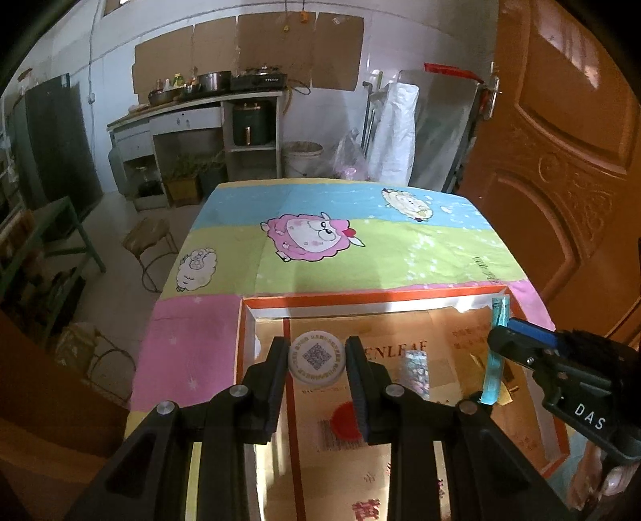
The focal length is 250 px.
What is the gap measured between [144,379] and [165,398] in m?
0.030

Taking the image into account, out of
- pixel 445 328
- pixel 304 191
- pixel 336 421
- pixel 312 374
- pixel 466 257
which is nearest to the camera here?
pixel 312 374

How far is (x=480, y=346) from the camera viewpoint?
0.696 feet

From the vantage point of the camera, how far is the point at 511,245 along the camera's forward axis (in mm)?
605

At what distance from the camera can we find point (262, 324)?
0.723ft

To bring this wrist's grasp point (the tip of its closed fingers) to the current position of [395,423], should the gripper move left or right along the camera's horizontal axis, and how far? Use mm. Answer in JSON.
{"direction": "right", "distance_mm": 24}

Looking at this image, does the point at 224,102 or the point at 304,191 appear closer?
the point at 304,191

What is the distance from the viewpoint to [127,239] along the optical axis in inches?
33.57

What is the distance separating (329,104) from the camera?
1453 millimetres

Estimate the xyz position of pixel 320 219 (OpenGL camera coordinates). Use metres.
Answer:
(0.004, 0.086, -0.345)

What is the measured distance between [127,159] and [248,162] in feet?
2.967

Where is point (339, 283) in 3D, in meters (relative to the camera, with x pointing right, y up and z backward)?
(0.023, -0.004, -0.267)

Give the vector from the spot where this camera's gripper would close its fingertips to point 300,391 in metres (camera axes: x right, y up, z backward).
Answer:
(-0.013, -0.054, -0.051)

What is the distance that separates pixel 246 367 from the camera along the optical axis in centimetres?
18.1

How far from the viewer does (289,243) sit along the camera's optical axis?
0.307m

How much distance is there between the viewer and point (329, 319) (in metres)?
0.229

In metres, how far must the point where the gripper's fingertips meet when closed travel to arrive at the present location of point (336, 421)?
0.072

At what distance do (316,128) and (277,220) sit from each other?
5.295 ft

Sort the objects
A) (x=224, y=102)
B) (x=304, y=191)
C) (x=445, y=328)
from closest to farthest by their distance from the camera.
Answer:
1. (x=445, y=328)
2. (x=304, y=191)
3. (x=224, y=102)

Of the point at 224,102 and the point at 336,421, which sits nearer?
the point at 336,421

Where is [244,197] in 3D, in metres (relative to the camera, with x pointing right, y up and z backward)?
(-0.124, 0.139, -0.385)

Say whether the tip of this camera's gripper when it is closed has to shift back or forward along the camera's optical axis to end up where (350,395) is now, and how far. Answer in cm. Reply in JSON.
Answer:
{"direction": "forward", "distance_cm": 5.0}

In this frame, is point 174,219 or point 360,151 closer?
point 360,151

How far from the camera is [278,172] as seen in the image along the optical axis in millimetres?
1423

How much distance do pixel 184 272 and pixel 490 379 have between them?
322 mm

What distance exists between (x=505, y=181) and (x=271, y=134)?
129.9 cm

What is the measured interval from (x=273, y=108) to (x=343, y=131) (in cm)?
63.0
